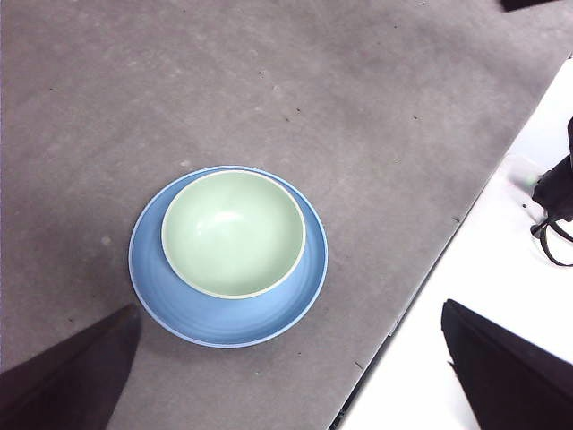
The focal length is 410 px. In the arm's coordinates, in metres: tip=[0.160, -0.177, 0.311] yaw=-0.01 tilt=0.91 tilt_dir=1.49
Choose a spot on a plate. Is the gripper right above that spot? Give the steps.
Plate: pixel (225, 315)
Where the gripper would land: (267, 417)
Gap right in the picture ≈ -0.045 m
Gap up in the picture ≈ 0.087 m
Picture right, in the arm's axes = (cos(yaw), sin(yaw)) = (cos(-0.01), sin(-0.01)) = (1.000, -0.010)
Picture up, in the arm's axes = (-sin(yaw), cos(yaw)) = (0.010, 1.000)
Move = gap right × picture right + gap up × picture up = -0.045 × (1.000, -0.010) + 0.087 × (0.010, 1.000) = (-0.044, 0.087) m
New position = tip + move = (0.160, -0.177) + (-0.044, 0.087) = (0.116, -0.090) m
Distance to move = √((-0.044)² + 0.087²) = 0.097 m
Lined up (within 0.02 m)? 0.097 ≥ 0.02, so no
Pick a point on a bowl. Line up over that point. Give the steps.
Bowl: pixel (234, 233)
Where the gripper would land: (267, 417)
Gap right in the picture ≈ -0.043 m
Gap up in the picture ≈ 0.179 m
Picture right, in the arm's axes = (cos(yaw), sin(yaw)) = (cos(-0.01), sin(-0.01)) = (1.000, -0.010)
Picture up, in the arm's axes = (-sin(yaw), cos(yaw)) = (0.010, 1.000)
Move = gap right × picture right + gap up × picture up = -0.043 × (1.000, -0.010) + 0.179 × (0.010, 1.000) = (-0.041, 0.179) m
New position = tip + move = (0.160, -0.177) + (-0.041, 0.179) = (0.119, 0.002) m
Distance to move = √((-0.041)² + 0.179²) = 0.184 m
Already lined up (within 0.02 m)? 0.184 ≥ 0.02, so no
